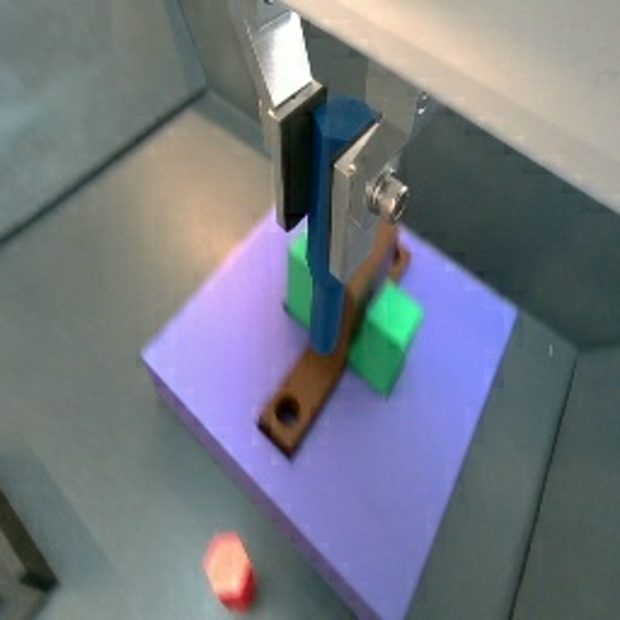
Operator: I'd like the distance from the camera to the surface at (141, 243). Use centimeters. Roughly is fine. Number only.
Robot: 42
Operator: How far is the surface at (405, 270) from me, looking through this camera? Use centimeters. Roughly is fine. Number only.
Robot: 35
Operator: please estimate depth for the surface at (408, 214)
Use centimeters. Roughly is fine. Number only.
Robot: 45
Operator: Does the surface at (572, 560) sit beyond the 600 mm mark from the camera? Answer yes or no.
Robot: No
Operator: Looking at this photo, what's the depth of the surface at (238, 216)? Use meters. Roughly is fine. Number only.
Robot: 0.44
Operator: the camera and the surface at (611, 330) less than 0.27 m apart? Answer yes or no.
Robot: No
